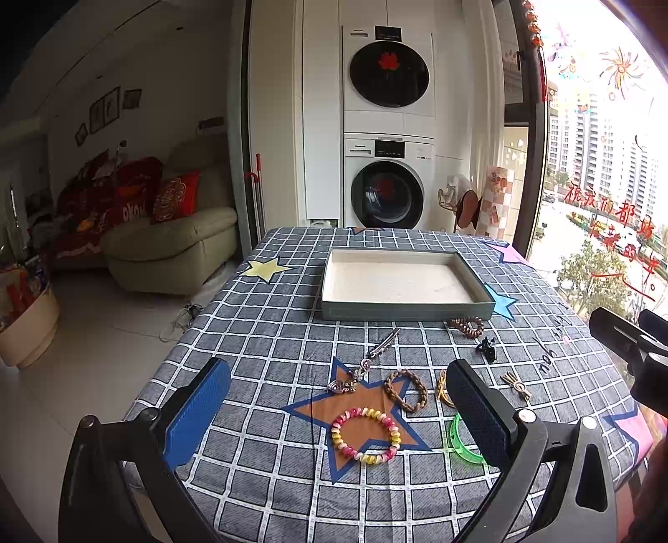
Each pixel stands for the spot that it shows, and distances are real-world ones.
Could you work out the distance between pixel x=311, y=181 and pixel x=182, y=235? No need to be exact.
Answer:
Approximately 93 centimetres.
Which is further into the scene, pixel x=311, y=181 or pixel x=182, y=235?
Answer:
It would be pixel x=311, y=181.
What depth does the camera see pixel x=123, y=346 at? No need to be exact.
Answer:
Estimated at 103 centimetres.
